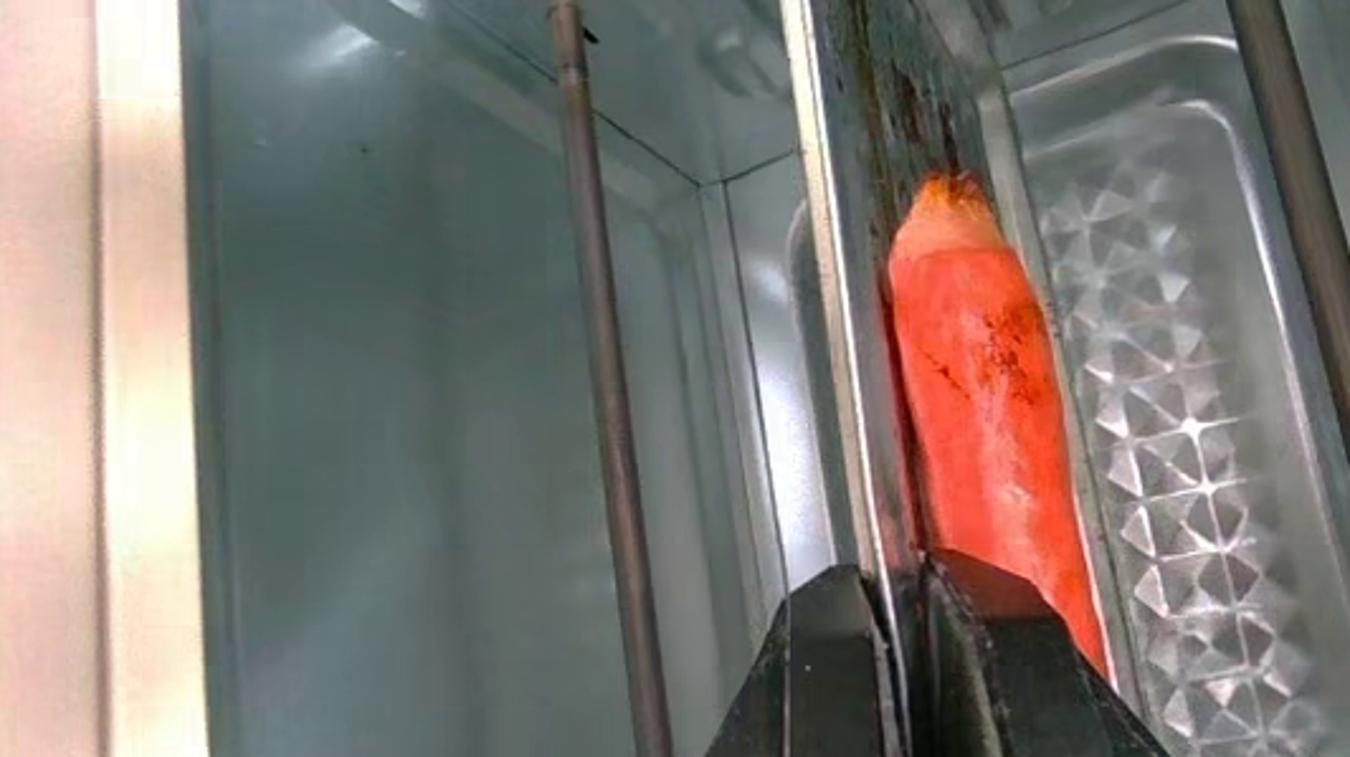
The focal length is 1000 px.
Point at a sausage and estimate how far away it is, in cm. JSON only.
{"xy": [989, 416], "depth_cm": 10.2}
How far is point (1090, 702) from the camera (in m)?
0.070
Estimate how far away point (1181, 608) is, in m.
0.294
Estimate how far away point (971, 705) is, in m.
0.071
